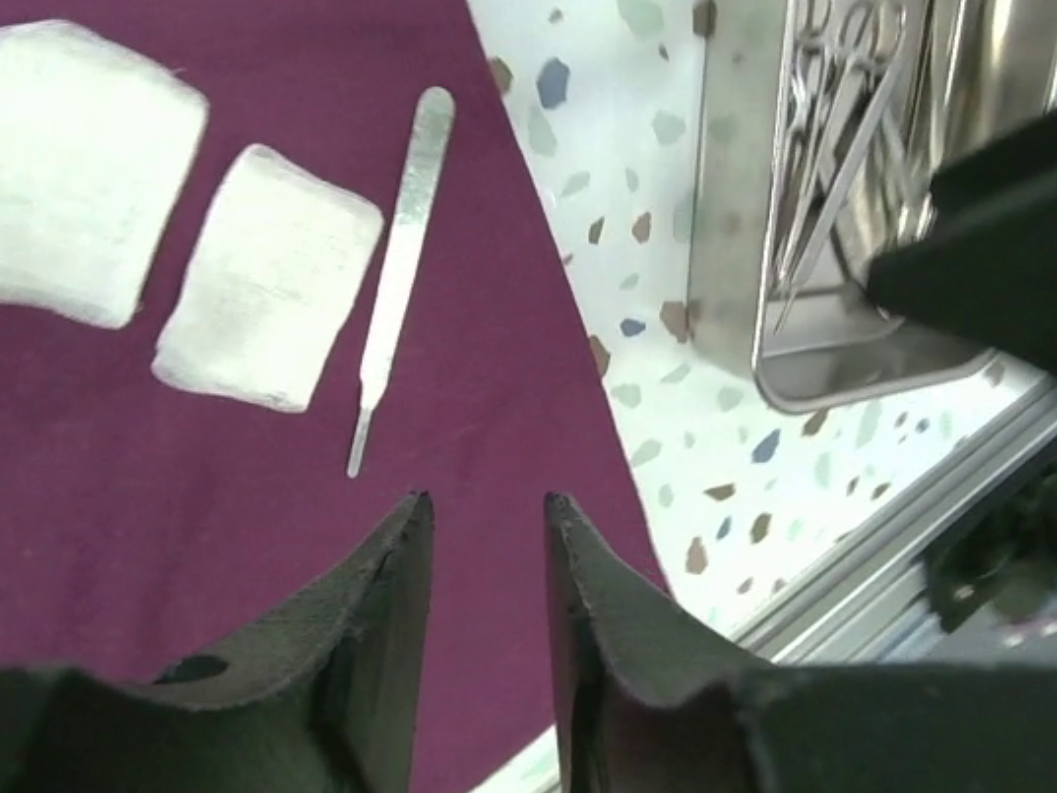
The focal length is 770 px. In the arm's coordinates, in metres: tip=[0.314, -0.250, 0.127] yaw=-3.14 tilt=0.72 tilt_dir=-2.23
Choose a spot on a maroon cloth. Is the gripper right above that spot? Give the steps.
Maroon cloth: at (93, 516)
Where the gripper would land: (338, 364)
Offset right in the image ≈ -0.073 m
Offset up in the image ≈ -0.035 m
Image right, in the arm's axes = (cos(yaw), sin(yaw)) = (cos(-3.14), sin(-3.14)) = (-1.000, -0.002)
Image up, in the arm's axes = (-sin(yaw), cos(yaw)) = (0.002, -1.000)
Move = offset right × image right + offset up × image up = -0.073 × (-1.000, -0.002) + (-0.035) × (0.002, -1.000) = (0.073, 0.035) m
Goal = tip + move = (0.314, -0.250) + (0.073, 0.035) = (0.387, -0.215) m
Length of the move = √(0.073² + 0.035²) = 0.081 m
Lined up (within 0.02 m)? 0.081 ≥ 0.02, so no
